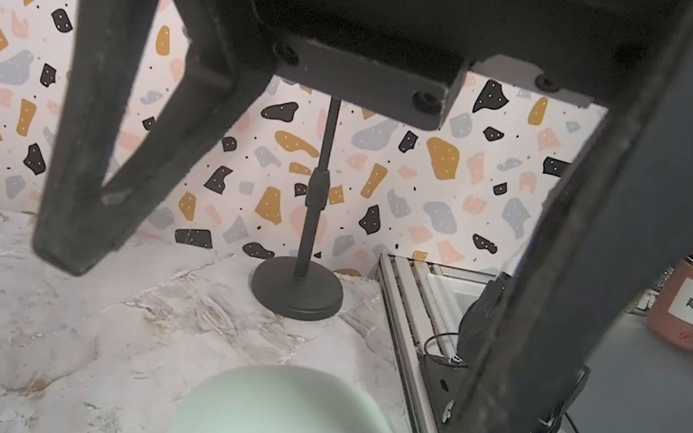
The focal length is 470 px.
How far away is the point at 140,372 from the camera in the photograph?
40.4 centimetres

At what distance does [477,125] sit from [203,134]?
1.985 ft

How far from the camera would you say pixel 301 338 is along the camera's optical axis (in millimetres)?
506

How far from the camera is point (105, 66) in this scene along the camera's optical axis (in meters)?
0.079

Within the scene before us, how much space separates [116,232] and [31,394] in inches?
14.04

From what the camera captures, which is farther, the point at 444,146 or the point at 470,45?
the point at 444,146

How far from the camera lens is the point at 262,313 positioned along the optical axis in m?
0.528

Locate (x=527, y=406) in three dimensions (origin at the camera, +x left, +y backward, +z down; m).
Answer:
(-0.023, -0.064, 0.023)

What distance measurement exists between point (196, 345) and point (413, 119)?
0.395 meters

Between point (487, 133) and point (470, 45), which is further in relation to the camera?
point (487, 133)

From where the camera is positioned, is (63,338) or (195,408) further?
(63,338)

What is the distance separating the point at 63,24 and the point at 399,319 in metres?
0.557

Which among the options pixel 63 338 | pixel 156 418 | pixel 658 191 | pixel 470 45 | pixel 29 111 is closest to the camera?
pixel 658 191

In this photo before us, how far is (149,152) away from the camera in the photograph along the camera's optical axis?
10.5cm

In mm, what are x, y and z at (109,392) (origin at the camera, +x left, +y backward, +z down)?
(206, -374, 143)

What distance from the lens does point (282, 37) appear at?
124 millimetres

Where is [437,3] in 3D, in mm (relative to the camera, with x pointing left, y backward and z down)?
(-18, -105, -42)

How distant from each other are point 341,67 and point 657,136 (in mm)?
78

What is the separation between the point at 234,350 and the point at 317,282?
15.4 cm

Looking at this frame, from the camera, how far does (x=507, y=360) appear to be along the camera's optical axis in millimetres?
64

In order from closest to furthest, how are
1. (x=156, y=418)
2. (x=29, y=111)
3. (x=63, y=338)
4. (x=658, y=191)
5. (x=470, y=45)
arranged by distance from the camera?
(x=658, y=191), (x=470, y=45), (x=156, y=418), (x=63, y=338), (x=29, y=111)

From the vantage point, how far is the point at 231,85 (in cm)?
12.3

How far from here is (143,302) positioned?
0.487 metres
